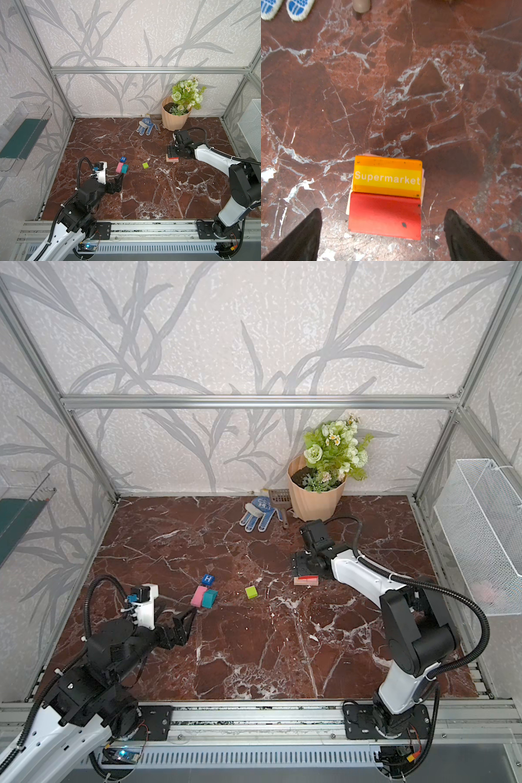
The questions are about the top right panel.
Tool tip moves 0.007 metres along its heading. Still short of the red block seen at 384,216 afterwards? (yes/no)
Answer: Yes.
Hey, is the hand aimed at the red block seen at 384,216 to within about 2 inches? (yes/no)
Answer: Yes.
